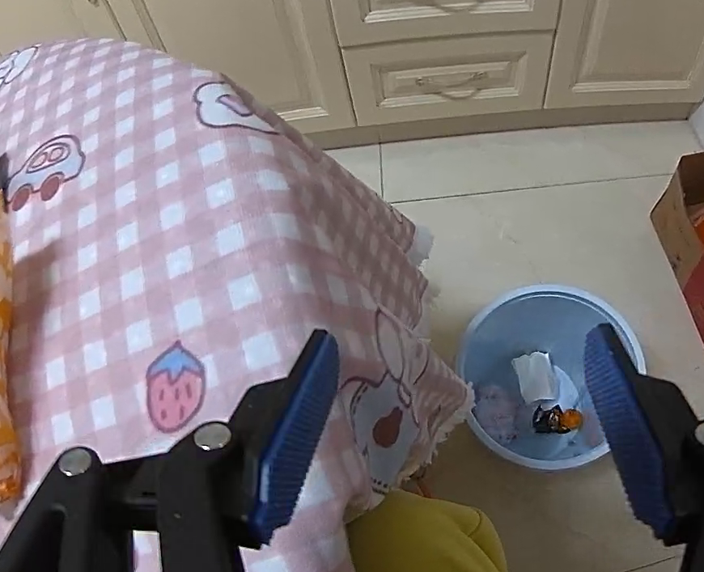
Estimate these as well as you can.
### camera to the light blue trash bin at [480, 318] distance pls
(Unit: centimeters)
about 61.8 cm

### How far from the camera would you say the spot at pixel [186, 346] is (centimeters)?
about 17.7 cm

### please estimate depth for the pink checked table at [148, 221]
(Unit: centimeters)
about 20.6 cm

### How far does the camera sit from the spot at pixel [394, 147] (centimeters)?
about 108.6 cm

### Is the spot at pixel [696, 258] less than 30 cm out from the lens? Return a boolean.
false

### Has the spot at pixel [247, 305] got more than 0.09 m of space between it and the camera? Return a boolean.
true

